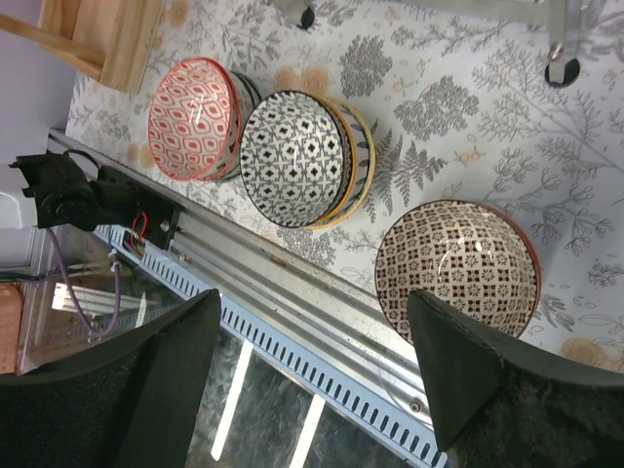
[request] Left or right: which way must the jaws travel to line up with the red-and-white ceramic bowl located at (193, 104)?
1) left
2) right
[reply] 1
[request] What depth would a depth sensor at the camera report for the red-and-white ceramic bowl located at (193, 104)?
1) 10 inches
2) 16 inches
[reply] 2
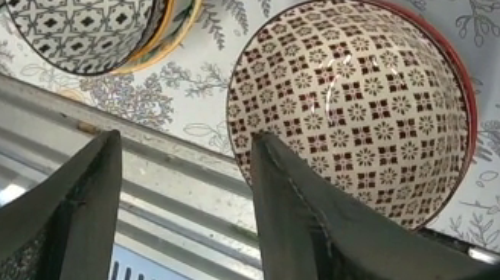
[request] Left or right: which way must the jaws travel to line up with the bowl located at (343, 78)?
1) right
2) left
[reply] 1
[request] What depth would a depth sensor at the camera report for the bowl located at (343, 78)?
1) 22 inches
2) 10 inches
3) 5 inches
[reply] 2
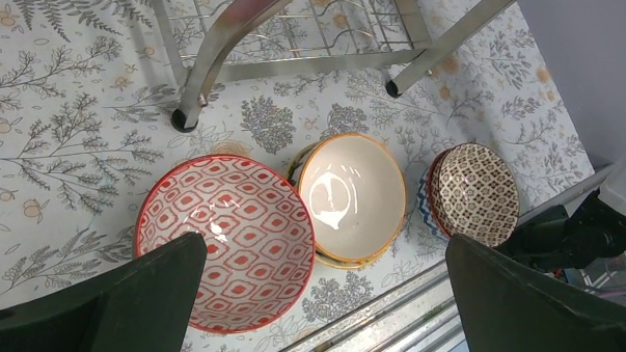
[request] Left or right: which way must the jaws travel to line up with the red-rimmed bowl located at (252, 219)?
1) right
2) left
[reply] 2
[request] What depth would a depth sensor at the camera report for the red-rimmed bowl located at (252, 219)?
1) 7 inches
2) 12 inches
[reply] 2
